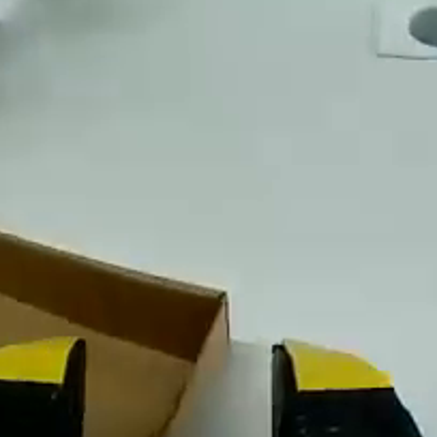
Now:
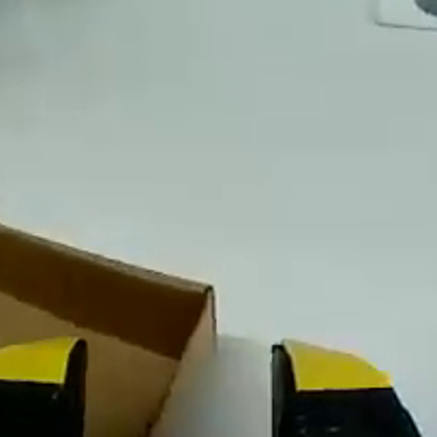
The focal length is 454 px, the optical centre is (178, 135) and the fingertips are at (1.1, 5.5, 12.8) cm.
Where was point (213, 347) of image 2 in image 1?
[226, 351]
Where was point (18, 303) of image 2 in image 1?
[45, 314]
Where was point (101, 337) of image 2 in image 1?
[121, 343]
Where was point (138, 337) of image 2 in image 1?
[156, 342]
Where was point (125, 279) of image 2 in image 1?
[147, 287]
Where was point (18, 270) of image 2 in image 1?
[62, 288]
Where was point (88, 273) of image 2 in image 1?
[114, 283]
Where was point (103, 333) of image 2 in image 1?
[124, 339]
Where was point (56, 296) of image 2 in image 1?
[98, 311]
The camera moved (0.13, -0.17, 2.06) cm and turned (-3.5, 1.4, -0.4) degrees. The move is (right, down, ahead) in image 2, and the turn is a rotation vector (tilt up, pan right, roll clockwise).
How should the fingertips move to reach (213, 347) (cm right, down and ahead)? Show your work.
In image 1: (226, 351)
Lens distortion: noticeable, but triangulation still works here
Without the rotation = (226, 351) rotated by (3.5, -1.4, 0.4) degrees = (212, 318)
Disparity in y = 318 - 347 = -29 px
Pixels from centre = 318 - 135 = 183 px
Depth = (focal length × move down - pixels from centre × move ahead) / disparity = (454 × (-0.17) - 183 × 2.06) / (-29) = (-77.18 - 376.98) / (-29) = -454.16 / (-29) = 15.7 cm
Right of the camera ≈ 1.3 cm
Down from the camera ≈ 8.0 cm
From the fingertips = (right, down, depth) - fingertips = (1.3, 8.0, 15.7) - (1.1, 5.5, 12.8) = (0.2, 2.5, 2.9) cm
Between the fingers? no
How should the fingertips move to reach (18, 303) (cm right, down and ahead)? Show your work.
In image 1: (45, 314)
Lens distortion: noticeable, but triangulation still works here
Without the rotation = (45, 314) rotated by (3.5, -1.4, 0.4) degrees = (35, 283)
Disparity in y = 283 - 303 = -20 px
Pixels from centre = 283 - 135 = 148 px
Depth = (focal length × move down - pixels from centre × move ahead) / disparity = (454 × (-0.17) - 148 × 2.06) / (-20) = (-77.18 - 304.88) / (-20) = -382.06 / (-20) = 19.1 cm
Right of the camera ≈ -7.4 cm
Down from the camera ≈ 7.8 cm
From the fingertips = (right, down, depth) - fingertips = (-7.4, 7.8, 19.1) - (1.1, 5.5, 12.8) = (-8.5, 2.3, 6.3) cm
Between the fingers? no
